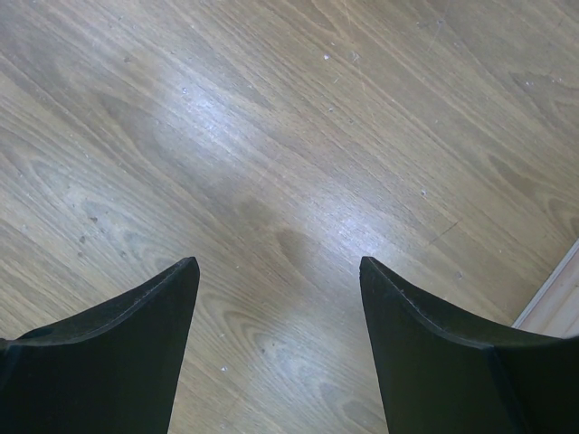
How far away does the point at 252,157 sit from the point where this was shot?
25.4 centimeters
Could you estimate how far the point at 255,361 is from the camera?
25.7 centimeters
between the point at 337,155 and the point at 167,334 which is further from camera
the point at 337,155
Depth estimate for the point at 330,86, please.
25.5 centimeters
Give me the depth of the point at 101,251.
25.0 centimeters
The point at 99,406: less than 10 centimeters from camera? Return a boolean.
true
